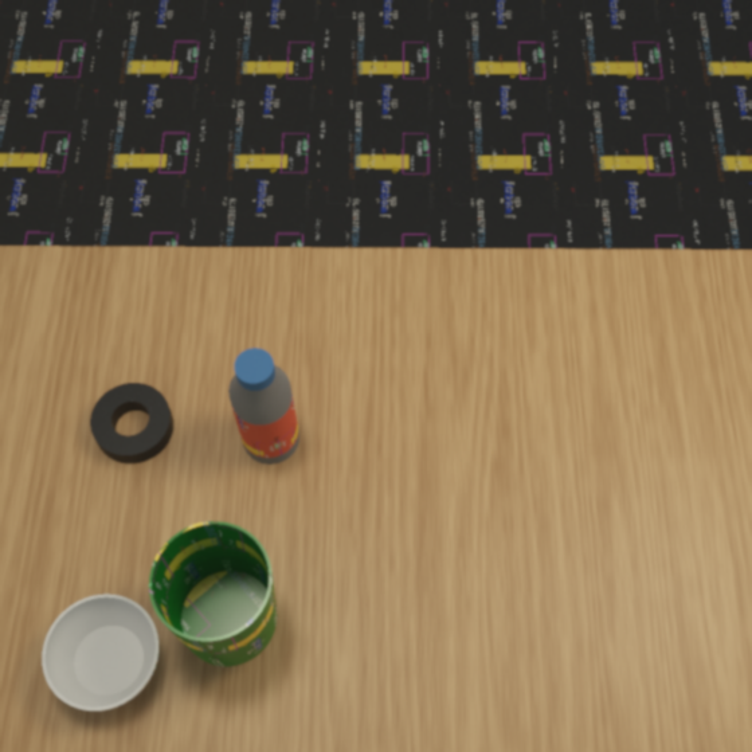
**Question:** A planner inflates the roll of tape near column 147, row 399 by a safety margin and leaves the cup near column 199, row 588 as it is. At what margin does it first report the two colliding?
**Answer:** 11.7 centimetres

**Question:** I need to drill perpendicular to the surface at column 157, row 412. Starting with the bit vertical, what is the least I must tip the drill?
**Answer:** 0°

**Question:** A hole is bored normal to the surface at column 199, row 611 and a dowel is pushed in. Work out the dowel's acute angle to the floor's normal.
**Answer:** 0°

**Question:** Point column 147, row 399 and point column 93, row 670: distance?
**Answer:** 22.8 centimetres

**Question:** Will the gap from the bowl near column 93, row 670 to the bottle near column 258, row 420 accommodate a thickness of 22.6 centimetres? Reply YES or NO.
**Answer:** NO

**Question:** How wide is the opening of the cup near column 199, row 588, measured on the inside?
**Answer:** 8.4 centimetres

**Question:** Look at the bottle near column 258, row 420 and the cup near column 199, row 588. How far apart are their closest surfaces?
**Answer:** 9.1 centimetres

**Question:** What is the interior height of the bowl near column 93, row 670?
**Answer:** 2.9 centimetres

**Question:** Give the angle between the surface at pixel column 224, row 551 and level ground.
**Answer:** 87°

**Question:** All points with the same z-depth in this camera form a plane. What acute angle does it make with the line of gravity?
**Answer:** 63°

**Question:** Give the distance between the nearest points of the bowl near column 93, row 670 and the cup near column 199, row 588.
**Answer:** 1.3 centimetres

